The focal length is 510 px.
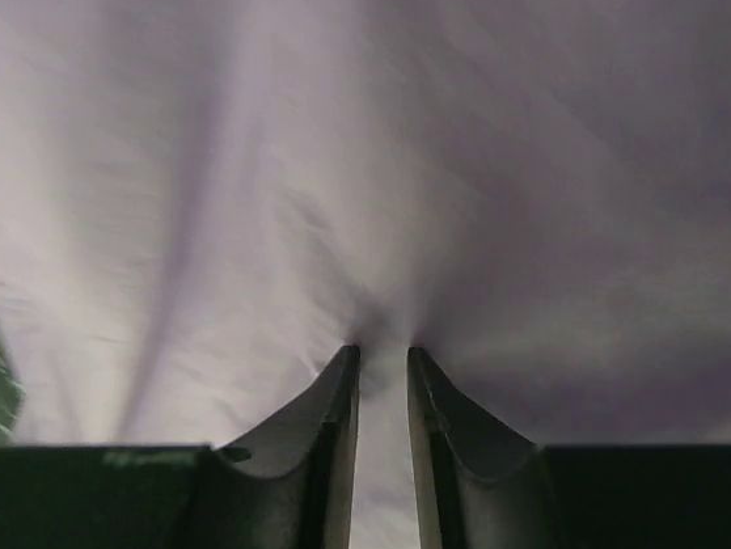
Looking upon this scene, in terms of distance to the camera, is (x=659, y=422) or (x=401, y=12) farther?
(x=659, y=422)

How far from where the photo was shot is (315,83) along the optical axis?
12.0cm

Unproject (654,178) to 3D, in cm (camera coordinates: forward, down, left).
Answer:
(10.3, -2.0, -6.0)

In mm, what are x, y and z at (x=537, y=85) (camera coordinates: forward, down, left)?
(103, -38, -35)

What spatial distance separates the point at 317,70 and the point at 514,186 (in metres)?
0.052

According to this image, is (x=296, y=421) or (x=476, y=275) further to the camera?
(x=476, y=275)

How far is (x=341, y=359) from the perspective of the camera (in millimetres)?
130

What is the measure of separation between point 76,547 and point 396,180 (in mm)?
105

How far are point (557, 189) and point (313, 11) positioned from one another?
0.065 m

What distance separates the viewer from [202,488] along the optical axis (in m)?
0.033

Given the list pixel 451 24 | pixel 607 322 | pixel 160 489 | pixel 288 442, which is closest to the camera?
pixel 160 489

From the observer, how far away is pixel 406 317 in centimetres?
14.5

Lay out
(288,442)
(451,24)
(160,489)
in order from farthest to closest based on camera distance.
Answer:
(451,24) > (288,442) > (160,489)

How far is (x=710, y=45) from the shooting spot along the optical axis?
0.089 metres

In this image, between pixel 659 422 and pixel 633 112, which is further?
pixel 659 422

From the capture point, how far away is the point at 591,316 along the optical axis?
0.124 meters

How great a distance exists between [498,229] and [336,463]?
0.071 metres

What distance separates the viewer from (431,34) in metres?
0.105

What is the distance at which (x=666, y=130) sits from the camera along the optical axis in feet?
0.323

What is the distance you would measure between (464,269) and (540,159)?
34 millimetres

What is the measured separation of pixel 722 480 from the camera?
0.031 meters

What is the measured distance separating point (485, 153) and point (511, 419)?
81 mm

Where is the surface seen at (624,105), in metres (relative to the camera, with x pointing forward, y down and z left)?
(0.099, -0.033, -0.051)
